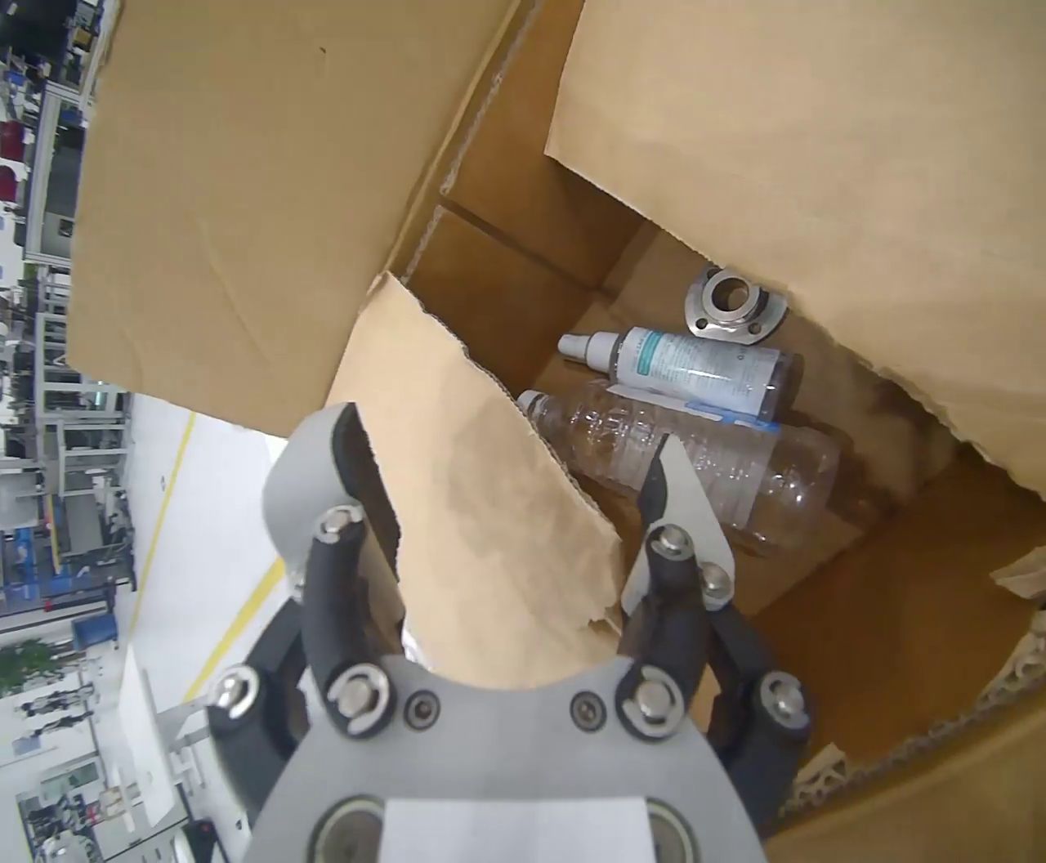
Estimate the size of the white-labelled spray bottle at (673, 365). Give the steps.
True size ≈ 14.9 cm
Edge pixels: (559, 341), (795, 391)
Size in the image = √((795 - 559)² + (391 - 341)²) = 241 px
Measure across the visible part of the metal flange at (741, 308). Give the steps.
True size ≈ 5.7 cm
Edge pixels: (685, 298), (784, 316)
Size in the image = √((784 - 685)² + (316 - 298)²) = 101 px
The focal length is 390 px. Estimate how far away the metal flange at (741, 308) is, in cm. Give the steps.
Depth = focal length · true size / size in the image = 390 · 5.7 / 101 = 22.0 cm
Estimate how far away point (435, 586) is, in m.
0.161
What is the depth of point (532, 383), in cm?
30.9
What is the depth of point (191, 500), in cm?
266.4
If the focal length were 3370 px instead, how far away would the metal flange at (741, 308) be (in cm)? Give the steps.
Depth = focal length · true size / size in the image = 3370 · 5.7 / 101 = 190.2 cm
